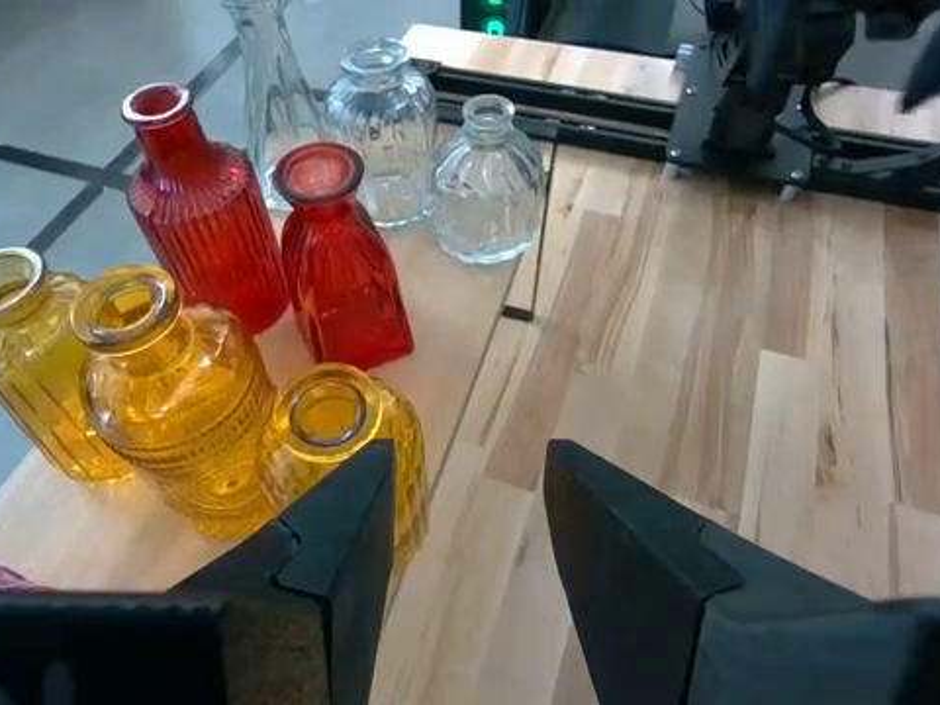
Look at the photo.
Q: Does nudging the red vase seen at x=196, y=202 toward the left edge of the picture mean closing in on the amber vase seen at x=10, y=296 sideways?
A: Yes
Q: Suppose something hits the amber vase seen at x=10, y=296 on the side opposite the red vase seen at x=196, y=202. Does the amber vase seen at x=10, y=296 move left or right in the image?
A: Right
